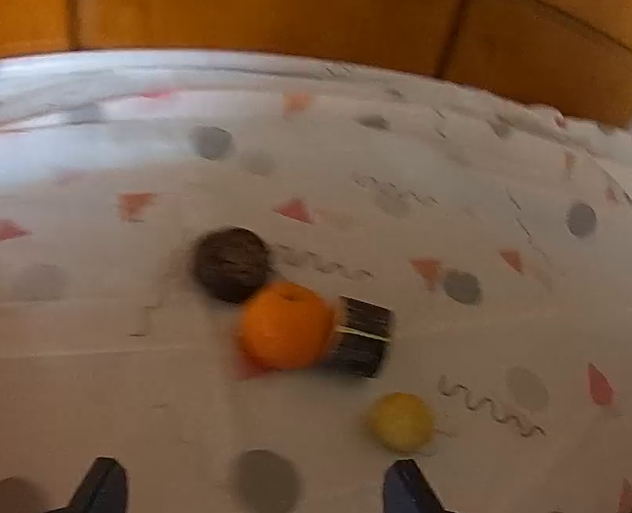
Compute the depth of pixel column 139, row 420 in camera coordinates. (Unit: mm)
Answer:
Approx. 184 millimetres
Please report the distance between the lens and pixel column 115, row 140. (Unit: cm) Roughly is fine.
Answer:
Approx. 32 centimetres
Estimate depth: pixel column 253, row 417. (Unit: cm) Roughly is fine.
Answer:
Approx. 20 centimetres
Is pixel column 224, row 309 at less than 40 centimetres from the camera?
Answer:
Yes
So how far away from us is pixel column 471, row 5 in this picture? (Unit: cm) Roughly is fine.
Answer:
Approx. 47 centimetres
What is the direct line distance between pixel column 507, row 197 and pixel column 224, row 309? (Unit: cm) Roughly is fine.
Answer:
Approx. 26 centimetres
